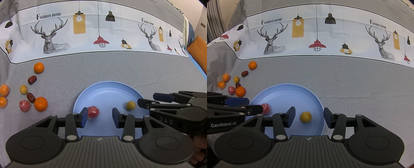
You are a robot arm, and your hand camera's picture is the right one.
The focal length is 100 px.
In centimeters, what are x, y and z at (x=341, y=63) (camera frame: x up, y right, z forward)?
(9.0, 12.2, 35.8)

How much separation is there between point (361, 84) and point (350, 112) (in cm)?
11.4

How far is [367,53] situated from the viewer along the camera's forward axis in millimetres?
401

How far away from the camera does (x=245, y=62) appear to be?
0.40 m

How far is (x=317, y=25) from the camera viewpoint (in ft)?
1.37

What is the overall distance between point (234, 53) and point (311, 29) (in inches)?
16.76

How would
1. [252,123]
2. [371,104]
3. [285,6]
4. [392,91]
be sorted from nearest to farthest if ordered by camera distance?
[252,123] → [371,104] → [392,91] → [285,6]

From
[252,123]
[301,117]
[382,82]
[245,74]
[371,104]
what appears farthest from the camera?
[245,74]

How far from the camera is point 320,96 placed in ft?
0.87

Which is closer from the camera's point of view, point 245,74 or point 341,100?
point 341,100

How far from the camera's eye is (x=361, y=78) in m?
0.30

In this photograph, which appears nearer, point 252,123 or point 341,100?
point 252,123

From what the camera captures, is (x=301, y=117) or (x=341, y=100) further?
(x=341, y=100)

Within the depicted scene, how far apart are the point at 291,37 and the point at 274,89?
31.3 cm

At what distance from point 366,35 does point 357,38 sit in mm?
59

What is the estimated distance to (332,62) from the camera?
0.36m

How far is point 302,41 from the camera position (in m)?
0.44

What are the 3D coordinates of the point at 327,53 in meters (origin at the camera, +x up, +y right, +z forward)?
(0.146, 0.080, 0.404)

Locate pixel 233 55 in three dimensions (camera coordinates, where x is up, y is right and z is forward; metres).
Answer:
(0.162, -0.397, 0.374)

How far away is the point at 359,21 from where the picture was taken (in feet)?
1.24

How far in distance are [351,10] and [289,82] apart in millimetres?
484

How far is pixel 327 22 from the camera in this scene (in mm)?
405

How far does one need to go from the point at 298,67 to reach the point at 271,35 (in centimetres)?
29.1
